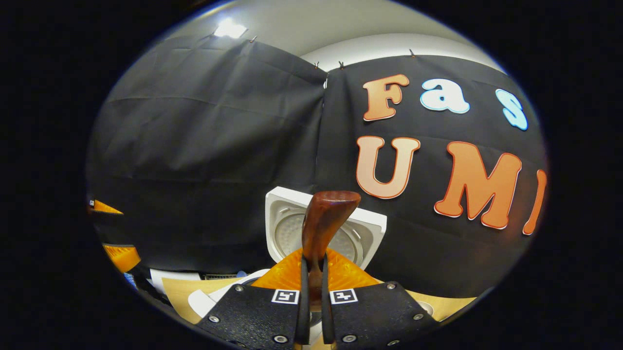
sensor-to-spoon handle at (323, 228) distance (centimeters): 8.9
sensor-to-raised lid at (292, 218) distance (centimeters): 27.4
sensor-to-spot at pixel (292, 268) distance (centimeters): 9.5
